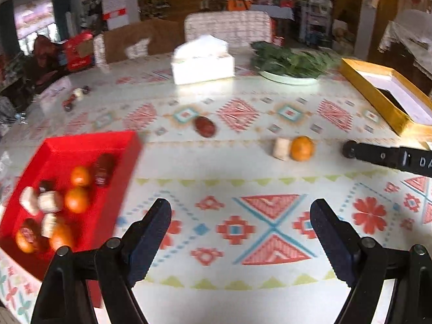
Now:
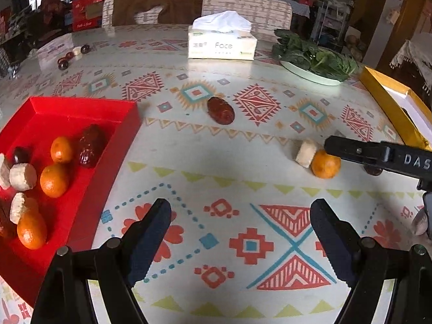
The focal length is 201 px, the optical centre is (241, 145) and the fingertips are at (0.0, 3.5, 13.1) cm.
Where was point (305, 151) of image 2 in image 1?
[281, 145]
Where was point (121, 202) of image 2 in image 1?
[132, 209]
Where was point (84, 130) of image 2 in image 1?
[97, 159]
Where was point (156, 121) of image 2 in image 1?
[155, 143]
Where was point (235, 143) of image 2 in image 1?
[219, 151]
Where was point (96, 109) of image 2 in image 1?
[104, 141]
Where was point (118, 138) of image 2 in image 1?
[124, 161]
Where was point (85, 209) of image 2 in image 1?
[103, 216]
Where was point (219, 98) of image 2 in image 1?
[203, 116]
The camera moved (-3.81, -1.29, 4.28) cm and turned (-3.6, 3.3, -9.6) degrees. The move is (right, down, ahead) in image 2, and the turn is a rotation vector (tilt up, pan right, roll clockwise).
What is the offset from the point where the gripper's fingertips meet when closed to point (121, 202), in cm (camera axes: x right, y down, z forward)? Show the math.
In image 1: (132, 209)
Lens distortion: large, but it mostly cancels out here
With the camera's turn undone = (132, 209) rotated by (3.6, -3.3, 9.6) degrees = (110, 177)
Shift in y = 177 - 202 = -25 px
Pixels from centre = 177 - 145 = 32 px
Depth = (focal length · move down - pixels from centre · move ahead) / shift = (201 · (-1.29) - 32 · 4.28) / (-25) = (-259.29 - 136.96) / (-25) = -396.25 / (-25) = 15.8 cm
Right of the camera ≈ -11.1 cm
Down from the camera ≈ 5.2 cm
Offset = (right, down, depth) - fingertips = (-11.1, 5.2, 15.8) - (0.0, 3.5, 13.1) = (-11.1, 1.7, 2.7) cm
Would closing now pinch that exact spot? no
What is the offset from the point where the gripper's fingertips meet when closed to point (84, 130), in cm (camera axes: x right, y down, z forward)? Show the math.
In image 1: (97, 159)
Lens distortion: too large to triangulate
Depth by eye ≈ 16.5 cm
Right of the camera ≈ -16.6 cm
Down from the camera ≈ -1.6 cm
Offset = (right, down, depth) - fingertips = (-16.6, -1.6, 16.5) - (0.0, 3.5, 13.1) = (-16.6, -5.1, 3.4) cm
Would closing now pinch that exact spot? no
